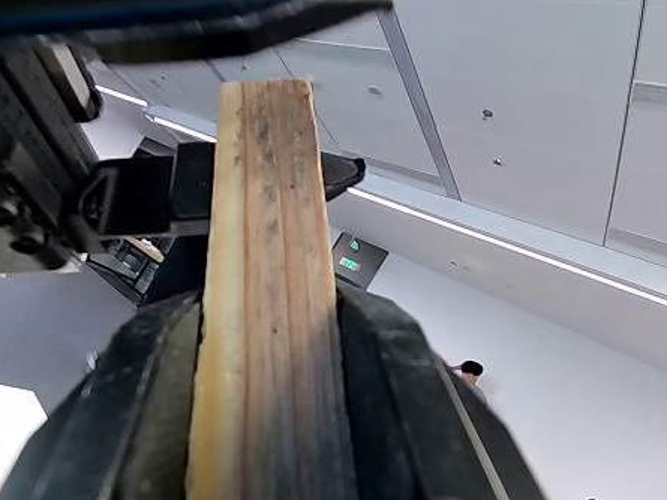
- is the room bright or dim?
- bright, with white strip lights
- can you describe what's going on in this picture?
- a black gripper is holding a long piece of wood with visible grain and some dark marks on it. behind it is a pale indoor space with ceiling panels, strips of light and a dark panel with a green sign. part of a person with dark hair shows near the lower right.
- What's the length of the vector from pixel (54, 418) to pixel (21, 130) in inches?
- 3 inches
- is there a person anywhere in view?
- yes, near the lower right
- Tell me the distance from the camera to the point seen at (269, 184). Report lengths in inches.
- 4 inches
